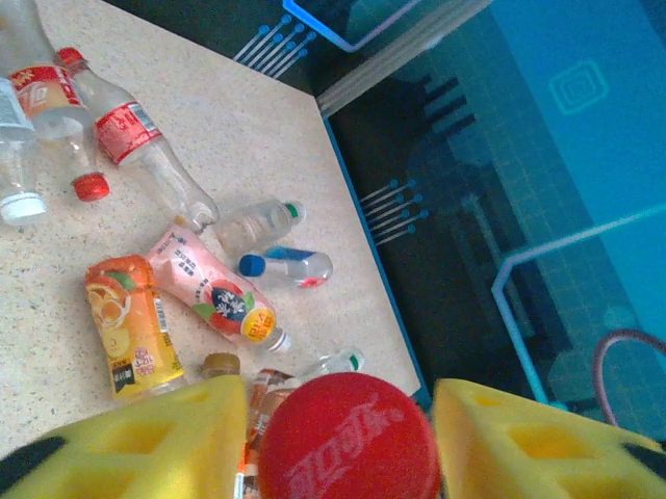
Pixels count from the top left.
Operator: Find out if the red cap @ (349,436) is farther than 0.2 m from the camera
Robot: No.
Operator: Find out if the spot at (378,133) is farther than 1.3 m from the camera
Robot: No.
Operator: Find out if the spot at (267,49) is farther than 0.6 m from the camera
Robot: Yes.
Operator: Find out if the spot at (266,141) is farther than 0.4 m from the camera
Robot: Yes.
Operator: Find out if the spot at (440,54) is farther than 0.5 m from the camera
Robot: Yes.
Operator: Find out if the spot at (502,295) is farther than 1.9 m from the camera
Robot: No.
